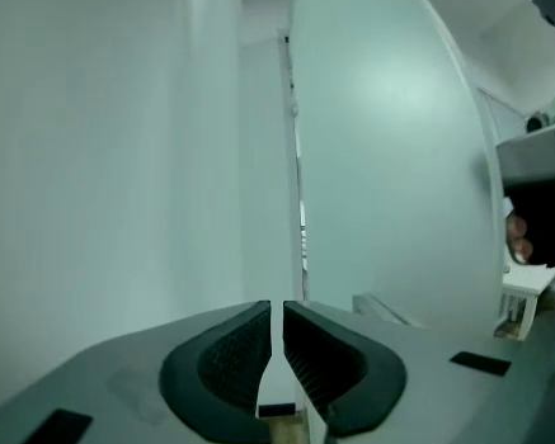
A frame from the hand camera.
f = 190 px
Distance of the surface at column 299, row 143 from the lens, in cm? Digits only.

94.5

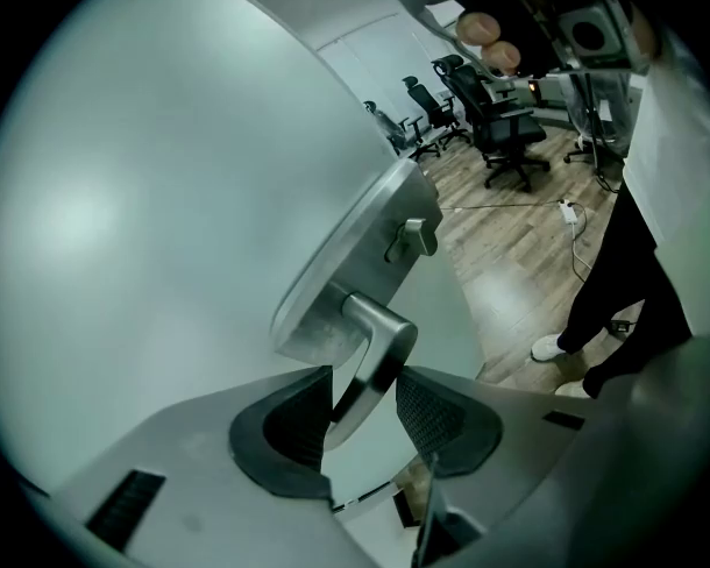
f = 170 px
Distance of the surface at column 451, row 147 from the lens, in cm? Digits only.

206.7

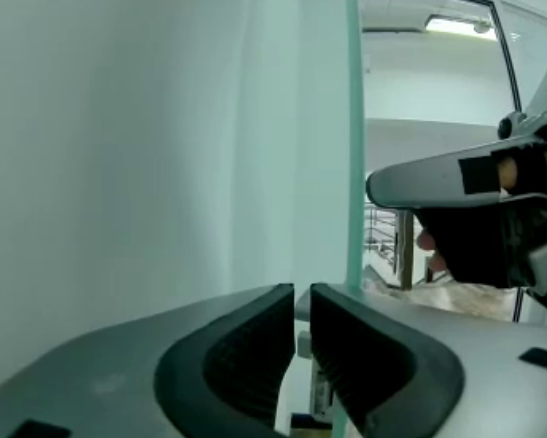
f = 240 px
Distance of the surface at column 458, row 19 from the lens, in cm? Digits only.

144.8

